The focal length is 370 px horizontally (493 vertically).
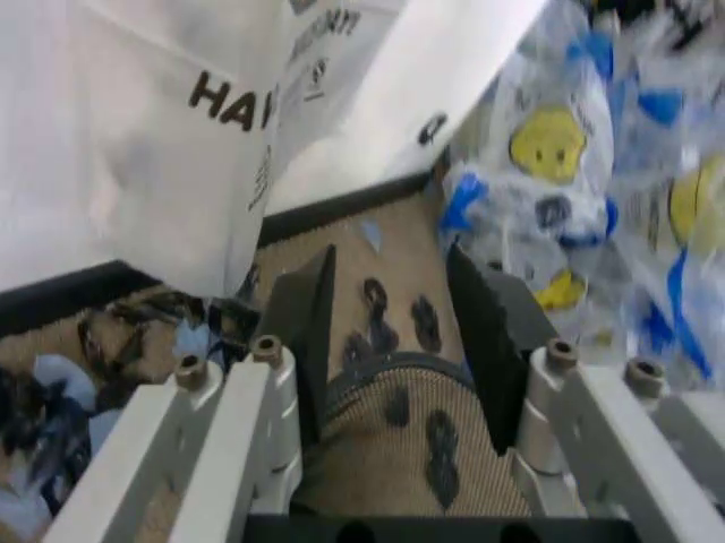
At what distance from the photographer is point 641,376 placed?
0.267 ft

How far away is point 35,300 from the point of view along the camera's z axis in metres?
0.331

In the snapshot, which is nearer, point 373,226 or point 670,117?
point 373,226

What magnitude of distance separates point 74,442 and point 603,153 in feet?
2.709

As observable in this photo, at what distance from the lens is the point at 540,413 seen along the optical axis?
89 mm

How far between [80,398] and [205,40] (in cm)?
31.3

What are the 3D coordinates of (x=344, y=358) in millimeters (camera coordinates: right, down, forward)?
(-20, 95, 538)

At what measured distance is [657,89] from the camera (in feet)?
2.650

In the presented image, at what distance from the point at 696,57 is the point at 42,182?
114.1 cm

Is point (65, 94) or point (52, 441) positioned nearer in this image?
point (65, 94)

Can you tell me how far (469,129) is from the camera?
693mm

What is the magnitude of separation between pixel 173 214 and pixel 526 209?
1.800 feet

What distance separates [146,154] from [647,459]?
0.214 m

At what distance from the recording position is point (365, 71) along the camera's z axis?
0.362 m

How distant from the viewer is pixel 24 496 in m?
0.305

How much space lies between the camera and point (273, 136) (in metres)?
0.202

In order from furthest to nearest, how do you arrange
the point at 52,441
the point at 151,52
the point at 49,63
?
the point at 52,441
the point at 49,63
the point at 151,52

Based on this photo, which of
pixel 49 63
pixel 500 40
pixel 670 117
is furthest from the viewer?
pixel 670 117

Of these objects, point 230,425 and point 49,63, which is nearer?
point 230,425

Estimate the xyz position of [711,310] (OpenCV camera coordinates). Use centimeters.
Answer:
(59.2, 4.9, 60.6)

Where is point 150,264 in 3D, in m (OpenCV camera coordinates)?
(-0.125, -0.003, 0.219)

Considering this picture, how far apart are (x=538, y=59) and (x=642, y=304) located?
403mm

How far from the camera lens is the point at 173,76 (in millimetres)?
166
